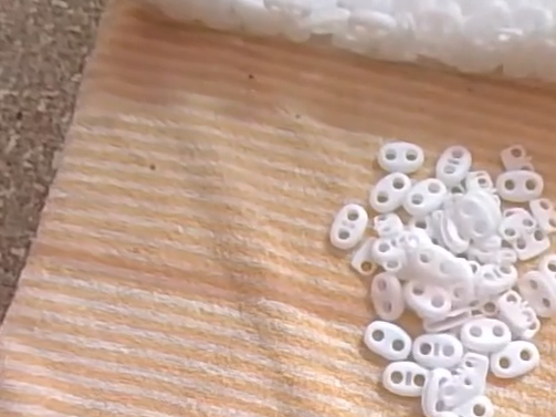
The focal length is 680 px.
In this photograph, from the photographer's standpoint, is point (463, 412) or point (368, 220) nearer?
point (463, 412)

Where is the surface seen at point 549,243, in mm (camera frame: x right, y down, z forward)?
(129, 16, 308)

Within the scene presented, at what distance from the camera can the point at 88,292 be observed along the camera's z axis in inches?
13.29

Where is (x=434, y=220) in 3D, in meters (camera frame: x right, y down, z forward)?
(0.074, 0.006, 0.312)

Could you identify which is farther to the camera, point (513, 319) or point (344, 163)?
point (344, 163)

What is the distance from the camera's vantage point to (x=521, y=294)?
29.8cm

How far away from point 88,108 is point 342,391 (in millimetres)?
192

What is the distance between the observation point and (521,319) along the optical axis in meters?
0.29

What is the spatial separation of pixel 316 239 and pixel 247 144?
60 millimetres

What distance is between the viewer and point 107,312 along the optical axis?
0.33 metres

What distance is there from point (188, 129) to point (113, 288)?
8.6 cm

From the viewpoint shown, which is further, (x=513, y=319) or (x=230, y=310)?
(x=230, y=310)

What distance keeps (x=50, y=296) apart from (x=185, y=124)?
0.345 ft

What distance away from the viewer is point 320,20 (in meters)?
0.32

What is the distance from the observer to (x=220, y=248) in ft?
1.09

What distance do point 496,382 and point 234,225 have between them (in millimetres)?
143

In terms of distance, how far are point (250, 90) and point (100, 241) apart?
0.11 metres

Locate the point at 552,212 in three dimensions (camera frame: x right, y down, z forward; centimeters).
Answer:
(13.1, 0.2, 31.0)

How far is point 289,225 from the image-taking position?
33.1cm

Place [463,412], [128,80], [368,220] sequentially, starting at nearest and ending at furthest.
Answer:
[463,412] → [368,220] → [128,80]

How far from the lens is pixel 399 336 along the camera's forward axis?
30.0 cm

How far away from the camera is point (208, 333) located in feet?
1.05

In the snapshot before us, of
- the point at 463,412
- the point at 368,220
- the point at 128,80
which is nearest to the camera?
the point at 463,412
